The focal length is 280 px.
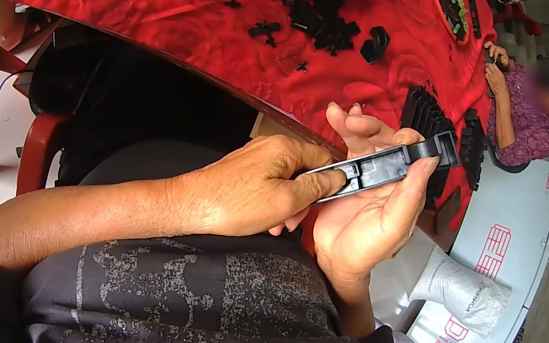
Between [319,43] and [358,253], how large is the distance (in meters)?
0.29

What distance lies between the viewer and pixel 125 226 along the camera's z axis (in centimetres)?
16.1

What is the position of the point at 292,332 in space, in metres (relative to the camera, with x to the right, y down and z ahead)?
(0.016, 0.115, 0.174)

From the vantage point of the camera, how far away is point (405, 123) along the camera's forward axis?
46.4 centimetres

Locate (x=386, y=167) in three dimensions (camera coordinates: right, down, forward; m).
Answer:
(0.089, -0.005, 0.207)

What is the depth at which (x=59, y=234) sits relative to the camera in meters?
0.15

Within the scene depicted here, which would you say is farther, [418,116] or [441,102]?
[441,102]

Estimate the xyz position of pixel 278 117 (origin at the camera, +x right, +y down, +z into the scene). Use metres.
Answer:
(0.006, -0.069, 0.349)

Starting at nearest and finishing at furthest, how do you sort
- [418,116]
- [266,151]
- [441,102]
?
1. [266,151]
2. [418,116]
3. [441,102]

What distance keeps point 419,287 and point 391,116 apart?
162.0 cm

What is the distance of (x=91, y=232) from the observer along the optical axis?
15.5 centimetres

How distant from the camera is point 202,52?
0.28 meters

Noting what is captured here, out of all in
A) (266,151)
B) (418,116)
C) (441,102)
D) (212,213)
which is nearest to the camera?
(212,213)

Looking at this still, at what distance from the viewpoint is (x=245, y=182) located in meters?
0.17

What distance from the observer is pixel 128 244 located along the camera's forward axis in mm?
167

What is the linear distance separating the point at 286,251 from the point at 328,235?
0.05 meters

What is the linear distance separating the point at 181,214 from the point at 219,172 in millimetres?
36

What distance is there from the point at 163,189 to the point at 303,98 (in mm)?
245

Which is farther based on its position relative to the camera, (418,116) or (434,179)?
(434,179)

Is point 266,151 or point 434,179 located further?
point 434,179

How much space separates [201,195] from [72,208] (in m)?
0.10

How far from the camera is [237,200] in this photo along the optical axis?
0.17 meters

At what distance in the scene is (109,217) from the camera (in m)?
0.16
